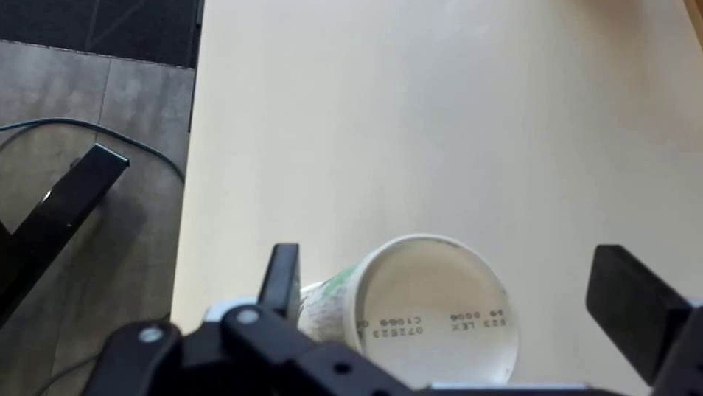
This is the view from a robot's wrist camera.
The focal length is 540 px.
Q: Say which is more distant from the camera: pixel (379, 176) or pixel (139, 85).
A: pixel (139, 85)
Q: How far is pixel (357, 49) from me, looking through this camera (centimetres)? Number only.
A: 36.6
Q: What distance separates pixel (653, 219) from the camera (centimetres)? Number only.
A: 38.2
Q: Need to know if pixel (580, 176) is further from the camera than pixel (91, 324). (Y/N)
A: N
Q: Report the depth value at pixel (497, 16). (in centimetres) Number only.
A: 42.0
